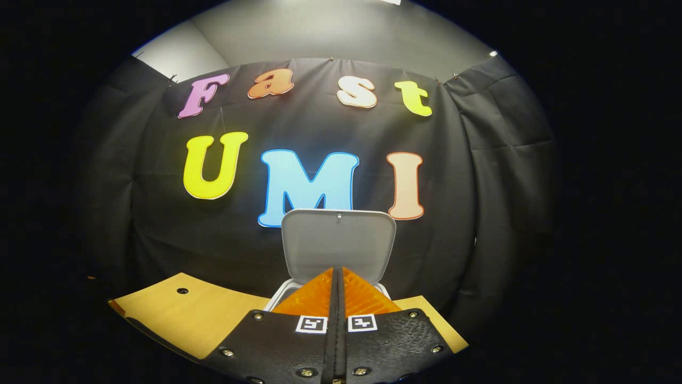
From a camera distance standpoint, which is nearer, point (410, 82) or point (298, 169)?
point (298, 169)

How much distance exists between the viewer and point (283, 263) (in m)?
0.55

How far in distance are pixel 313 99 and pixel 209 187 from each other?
583 millimetres

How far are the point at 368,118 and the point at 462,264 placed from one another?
0.87 m

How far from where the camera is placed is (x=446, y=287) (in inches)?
22.87

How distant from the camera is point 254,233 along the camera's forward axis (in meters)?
0.54

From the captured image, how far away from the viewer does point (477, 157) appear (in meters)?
0.59

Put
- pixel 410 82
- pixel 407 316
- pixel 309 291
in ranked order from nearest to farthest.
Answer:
pixel 407 316
pixel 309 291
pixel 410 82

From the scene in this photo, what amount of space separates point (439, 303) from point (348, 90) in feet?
4.14

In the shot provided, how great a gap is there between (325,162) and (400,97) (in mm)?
564

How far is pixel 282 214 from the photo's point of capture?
0.55 m

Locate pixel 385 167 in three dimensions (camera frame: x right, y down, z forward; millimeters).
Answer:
(182, -125, 611)

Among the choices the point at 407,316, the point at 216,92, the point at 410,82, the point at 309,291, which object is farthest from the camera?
the point at 410,82

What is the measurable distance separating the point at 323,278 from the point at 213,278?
70.3 cm

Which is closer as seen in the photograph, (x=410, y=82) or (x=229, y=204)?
(x=229, y=204)

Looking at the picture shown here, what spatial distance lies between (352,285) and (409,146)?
0.67m

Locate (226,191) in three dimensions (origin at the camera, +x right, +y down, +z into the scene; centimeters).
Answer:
(-40.2, -2.4, 52.0)

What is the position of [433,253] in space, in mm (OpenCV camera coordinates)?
(413, 274, 601)

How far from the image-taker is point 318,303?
91 millimetres

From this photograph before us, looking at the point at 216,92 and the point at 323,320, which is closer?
the point at 323,320

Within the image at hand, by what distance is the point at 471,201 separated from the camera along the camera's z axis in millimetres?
603

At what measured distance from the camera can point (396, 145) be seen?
2.051 ft

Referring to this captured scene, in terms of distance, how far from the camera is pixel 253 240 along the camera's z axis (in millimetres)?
533
